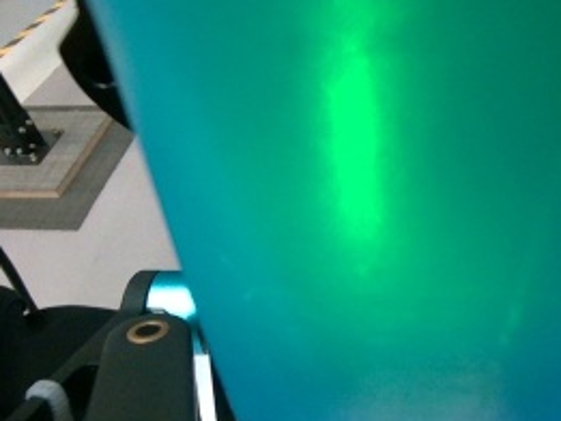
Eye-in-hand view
Estimate how far from the lens pixel 35,20 is. Report lengths in meters. Answer in a sentence. I'd estimate 2.79 m.
What's farther from the viewpoint: pixel 157,387 or pixel 50,177? Tell me briefly. Pixel 50,177, I'd say.
What's the depth to pixel 26,91 (meters)? Tell me briefly. 2.35 m from the camera.
What is the distance between the camera and pixel 35,222 (meters)? Tell me briefly. About 1.46 m.
Do you think pixel 446,144 or pixel 67,400 is closer to the camera? Answer in a sentence. Pixel 446,144 is in front.
Distance from pixel 35,222 to pixel 67,400 (meters)? Tell me briefly. Approximately 1.54 m.
